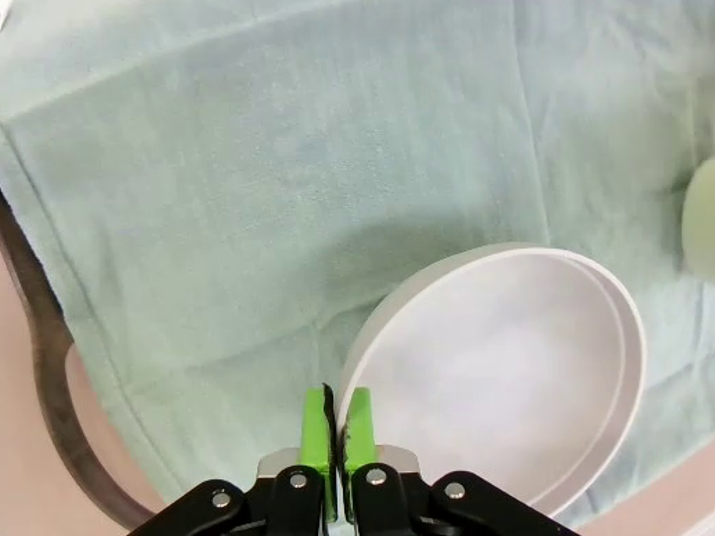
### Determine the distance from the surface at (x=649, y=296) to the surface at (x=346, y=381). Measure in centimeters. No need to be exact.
18 centimeters

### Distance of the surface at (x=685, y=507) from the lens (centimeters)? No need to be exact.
31 centimeters

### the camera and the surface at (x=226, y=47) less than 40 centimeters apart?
Yes

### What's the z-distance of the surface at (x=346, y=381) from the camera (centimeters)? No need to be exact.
14 centimeters

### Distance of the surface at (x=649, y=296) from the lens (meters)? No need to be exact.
0.23 meters

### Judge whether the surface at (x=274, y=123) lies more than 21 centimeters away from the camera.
No

